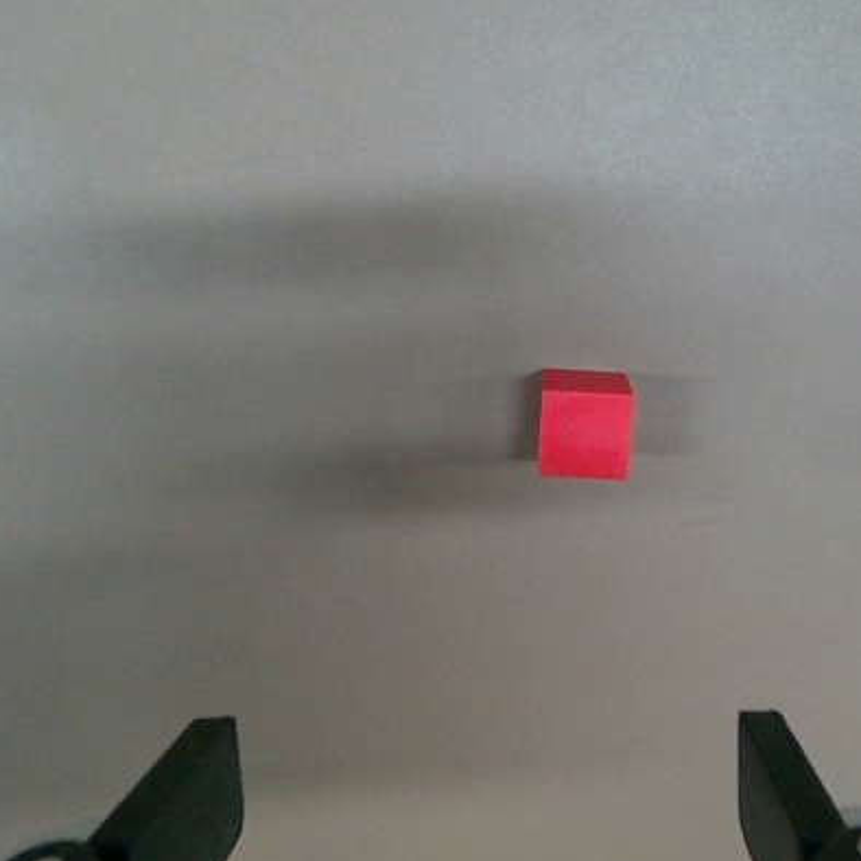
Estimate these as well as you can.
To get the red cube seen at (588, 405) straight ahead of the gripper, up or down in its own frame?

up

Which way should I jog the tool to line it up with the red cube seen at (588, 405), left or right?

right

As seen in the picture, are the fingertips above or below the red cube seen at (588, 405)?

below

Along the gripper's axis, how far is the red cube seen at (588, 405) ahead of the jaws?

around 16.6 cm

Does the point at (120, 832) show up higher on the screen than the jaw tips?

no

